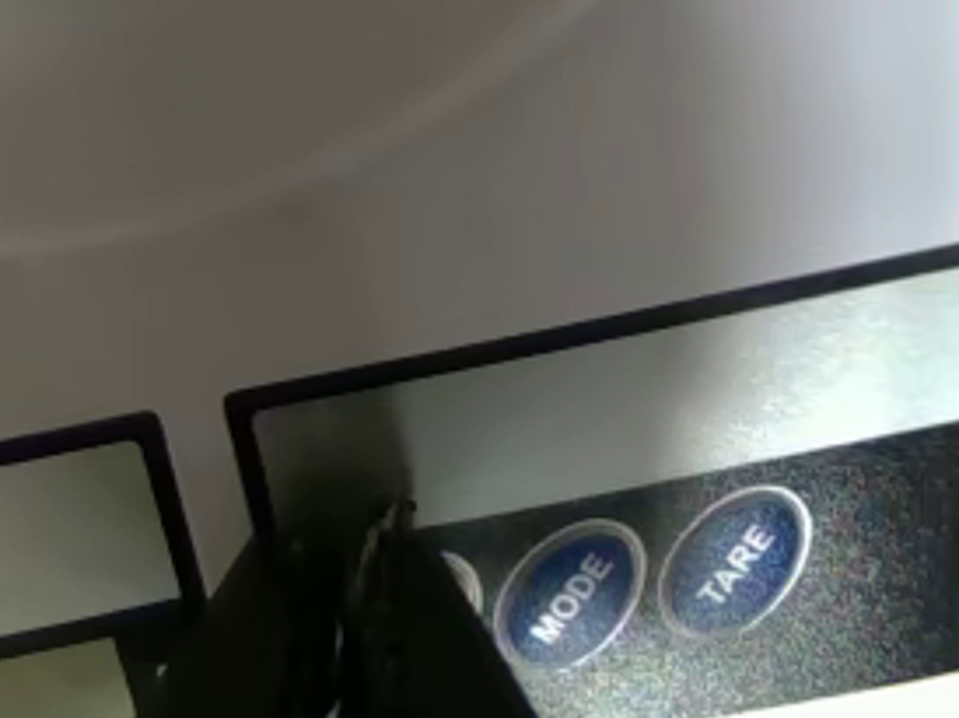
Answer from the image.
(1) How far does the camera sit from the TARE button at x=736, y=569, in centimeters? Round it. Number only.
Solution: 10
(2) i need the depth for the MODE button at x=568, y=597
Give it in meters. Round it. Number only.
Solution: 0.10
